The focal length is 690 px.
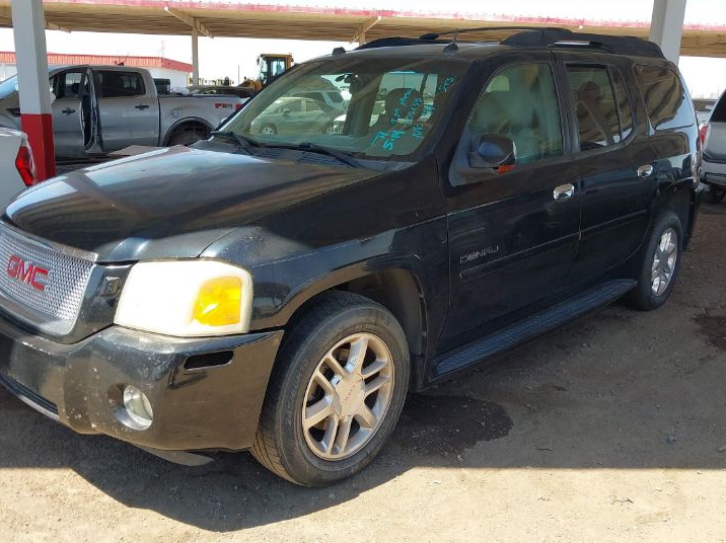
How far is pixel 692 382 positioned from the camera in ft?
13.9

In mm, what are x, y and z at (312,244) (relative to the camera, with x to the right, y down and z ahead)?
(-195, -104, 2655)

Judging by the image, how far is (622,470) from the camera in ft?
10.6

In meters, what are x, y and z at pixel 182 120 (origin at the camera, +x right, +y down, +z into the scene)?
(-3.32, -2.78, 12.47)

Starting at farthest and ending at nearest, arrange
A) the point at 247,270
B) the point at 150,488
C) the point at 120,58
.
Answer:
the point at 120,58, the point at 150,488, the point at 247,270

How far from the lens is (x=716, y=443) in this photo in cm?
353

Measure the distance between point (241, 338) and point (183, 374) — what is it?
0.24 metres

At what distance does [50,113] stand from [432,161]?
6.49 meters

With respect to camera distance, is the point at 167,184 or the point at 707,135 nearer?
the point at 167,184

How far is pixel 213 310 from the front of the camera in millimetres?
2435

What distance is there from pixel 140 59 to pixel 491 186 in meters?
63.7

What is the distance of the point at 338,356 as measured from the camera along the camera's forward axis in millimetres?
2917

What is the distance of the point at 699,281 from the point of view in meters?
6.39

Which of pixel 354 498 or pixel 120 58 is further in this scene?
pixel 120 58

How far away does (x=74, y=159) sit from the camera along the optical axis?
11628mm

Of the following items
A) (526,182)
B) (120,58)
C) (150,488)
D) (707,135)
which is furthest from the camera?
(120,58)

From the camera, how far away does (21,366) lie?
105 inches

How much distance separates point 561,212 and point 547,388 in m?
1.03

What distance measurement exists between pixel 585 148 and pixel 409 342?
69.1 inches

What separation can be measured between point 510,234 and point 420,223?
679 millimetres

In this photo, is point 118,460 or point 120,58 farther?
point 120,58

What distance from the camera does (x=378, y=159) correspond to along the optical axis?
3.25 meters

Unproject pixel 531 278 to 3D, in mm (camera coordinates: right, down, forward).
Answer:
(911, 35, 3735)
